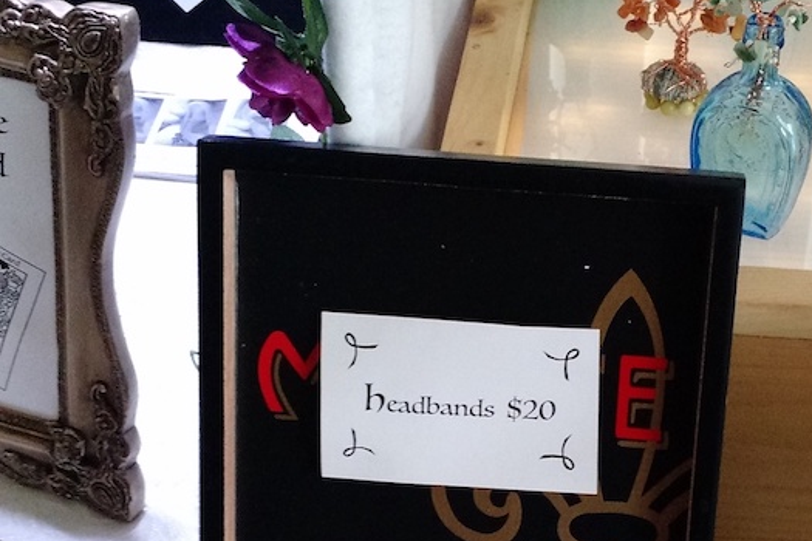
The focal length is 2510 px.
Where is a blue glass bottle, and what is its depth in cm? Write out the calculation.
Position in the image: (758, 135)
Edge pixels: (752, 17), (763, 237)
Size in pixels = sqrt((763 - 752)^2 + (237 - 17)^2) = 220 px
Real size: about 8.2 cm
Depth = focal length * real size / size in pixels = 2510 * 8.2 / 220 = 93.6 cm
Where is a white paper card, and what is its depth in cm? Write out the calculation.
Position in the image: (460, 402)
Edge pixels: (320, 391), (597, 415)
Size in pixels = sqrt((597 - 320)^2 + (415 - 391)^2) = 278 px
Real size: about 9.0 cm
Depth = focal length * real size / size in pixels = 2510 * 9.0 / 278 = 81.3 cm
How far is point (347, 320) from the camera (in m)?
0.801
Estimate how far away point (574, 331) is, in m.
0.797
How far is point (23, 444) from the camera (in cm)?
91.5
